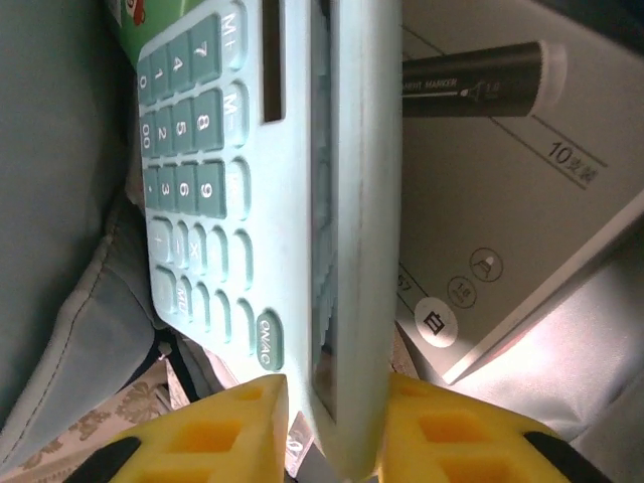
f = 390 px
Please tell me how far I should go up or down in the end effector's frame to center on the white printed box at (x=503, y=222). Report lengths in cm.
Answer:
up: 3.8
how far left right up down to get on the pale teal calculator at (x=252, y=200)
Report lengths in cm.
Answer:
left: 2.0; up: 3.7
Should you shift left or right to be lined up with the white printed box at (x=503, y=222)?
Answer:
right
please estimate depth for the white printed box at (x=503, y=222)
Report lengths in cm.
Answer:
8.8
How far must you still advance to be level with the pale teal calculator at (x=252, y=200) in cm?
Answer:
3.0
